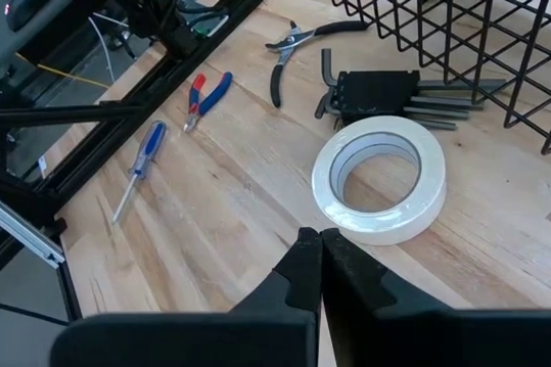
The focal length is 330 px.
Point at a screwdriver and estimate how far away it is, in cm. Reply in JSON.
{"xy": [152, 141], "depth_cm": 49.4}
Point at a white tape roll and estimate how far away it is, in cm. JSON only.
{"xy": [381, 134], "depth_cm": 30.8}
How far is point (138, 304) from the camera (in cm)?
38.3
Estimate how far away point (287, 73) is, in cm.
45.6
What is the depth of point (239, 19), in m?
0.568
